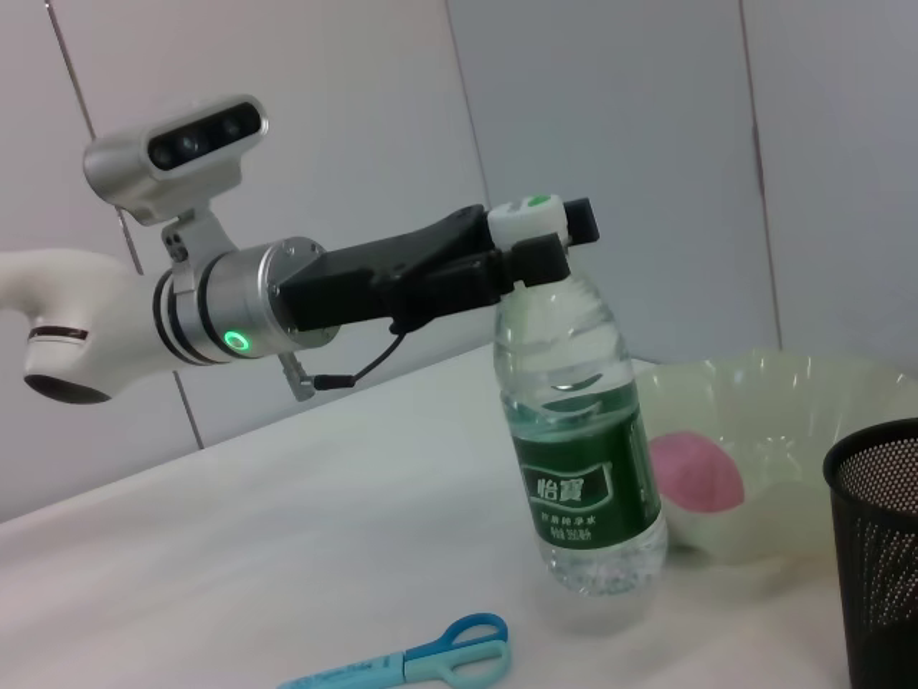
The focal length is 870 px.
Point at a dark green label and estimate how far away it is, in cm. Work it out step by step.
Position in the image: (588, 480)
Endpoints: (527, 488), (648, 458)
Size in pixels = sqrt((648 - 527)**2 + (488 - 458)**2) = 125 px
Physical size ~ 5.7 cm
Depth = focal length * physical size / size in pixels = 870 * 5.7 / 125 = 39.7 cm
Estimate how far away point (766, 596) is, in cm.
43.8
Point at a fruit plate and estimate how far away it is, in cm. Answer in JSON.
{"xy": [776, 408], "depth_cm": 57.8}
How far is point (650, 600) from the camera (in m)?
0.46
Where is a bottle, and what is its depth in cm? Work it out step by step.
Position in the image: (562, 362)
Endpoints: (544, 284), (614, 594)
Size in pixels = sqrt((614 - 544)**2 + (594 - 284)**2) = 318 px
Physical size ~ 14.7 cm
Depth = focal length * physical size / size in pixels = 870 * 14.7 / 318 = 40.2 cm
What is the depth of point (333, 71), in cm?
86.2
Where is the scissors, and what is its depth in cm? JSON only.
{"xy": [432, 661], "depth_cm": 43.2}
